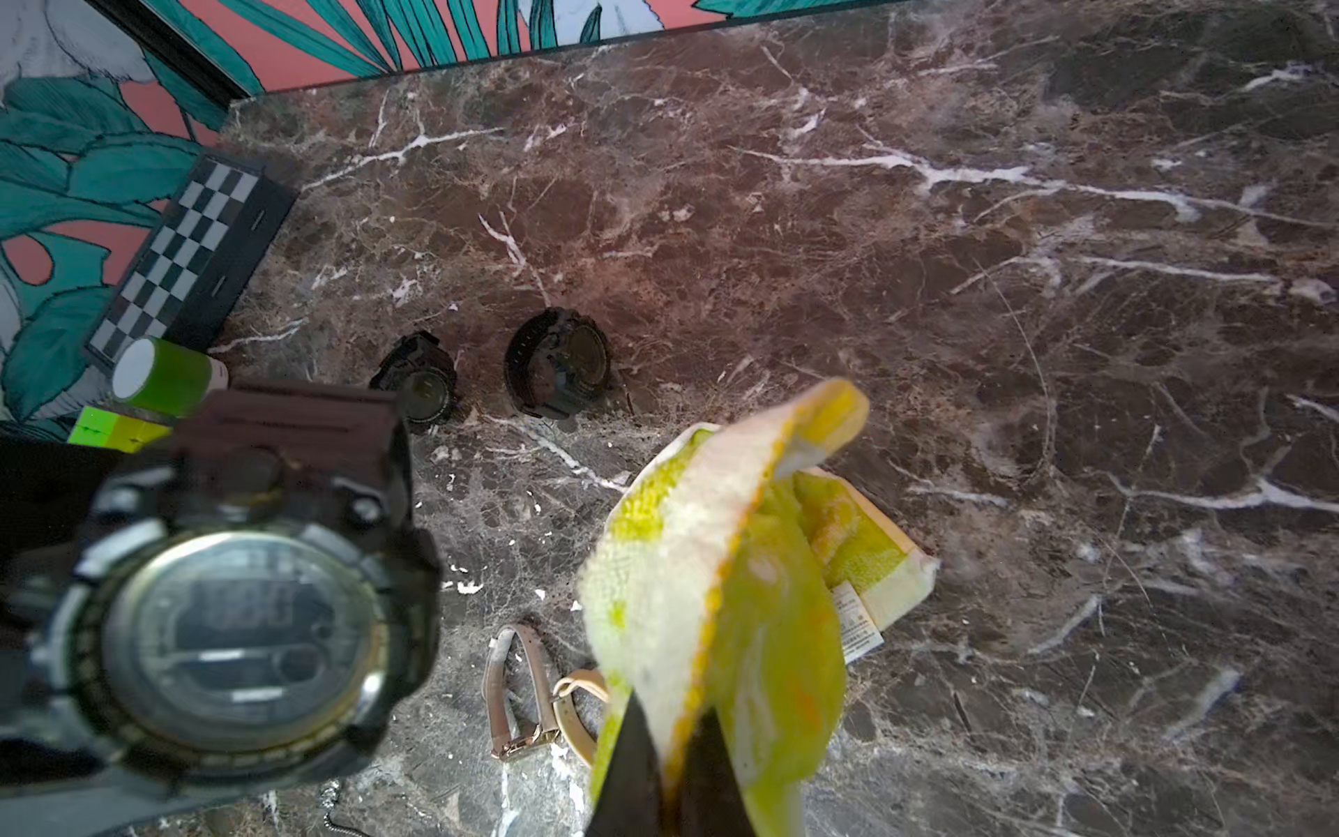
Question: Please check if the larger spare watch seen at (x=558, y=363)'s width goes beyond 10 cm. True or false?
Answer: False.

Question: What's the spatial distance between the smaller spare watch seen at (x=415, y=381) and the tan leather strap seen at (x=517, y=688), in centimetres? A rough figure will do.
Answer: 21 cm.

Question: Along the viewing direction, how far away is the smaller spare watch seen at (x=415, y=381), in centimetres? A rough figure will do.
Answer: 35 cm.

